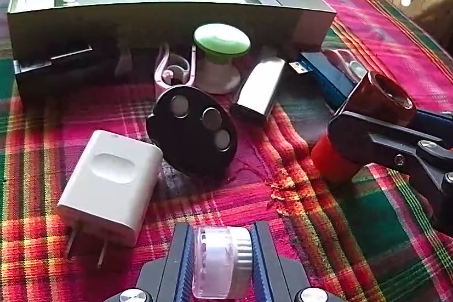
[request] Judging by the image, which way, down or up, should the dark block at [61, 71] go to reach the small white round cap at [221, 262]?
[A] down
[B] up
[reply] [A]
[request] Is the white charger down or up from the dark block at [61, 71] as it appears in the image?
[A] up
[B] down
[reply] [B]
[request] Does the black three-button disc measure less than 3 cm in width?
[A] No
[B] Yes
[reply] [A]
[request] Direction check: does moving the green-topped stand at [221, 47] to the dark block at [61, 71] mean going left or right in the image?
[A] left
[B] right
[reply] [A]
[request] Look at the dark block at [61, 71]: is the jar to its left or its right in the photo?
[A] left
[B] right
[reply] [B]
